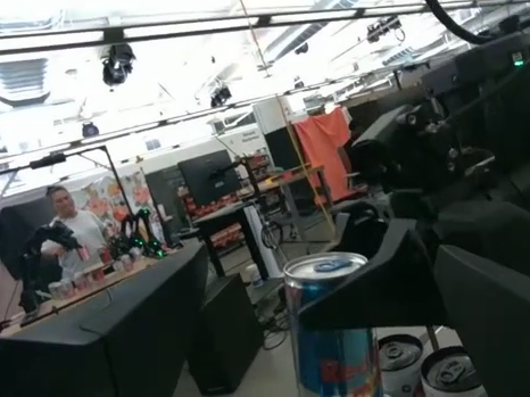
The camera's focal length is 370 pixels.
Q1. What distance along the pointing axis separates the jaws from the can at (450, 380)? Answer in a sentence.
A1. The forward offset of the can at (450, 380) from the gripper's fingertips along the tool axis is 11.8 cm.

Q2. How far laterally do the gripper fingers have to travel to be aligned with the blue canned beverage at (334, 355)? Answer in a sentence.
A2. To be in line with the blue canned beverage at (334, 355), the fingertips should slide 1.5 cm right.

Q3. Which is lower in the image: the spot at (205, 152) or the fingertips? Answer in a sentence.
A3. In the image, the fingertips appear lower than the spot at (205, 152).

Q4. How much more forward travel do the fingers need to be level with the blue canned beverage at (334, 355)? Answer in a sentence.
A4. For the fingertips to be even with the blue canned beverage at (334, 355), the arm must advance 6.3 cm.

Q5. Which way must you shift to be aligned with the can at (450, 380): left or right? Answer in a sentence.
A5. Relative to the gripper, the can at (450, 380) is on the right.

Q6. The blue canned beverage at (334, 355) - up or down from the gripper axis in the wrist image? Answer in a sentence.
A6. To point right at the blue canned beverage at (334, 355), the image-frame shift for the gripper is down.

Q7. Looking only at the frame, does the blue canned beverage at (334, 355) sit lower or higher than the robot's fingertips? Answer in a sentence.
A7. The blue canned beverage at (334, 355) is lower in the frame.

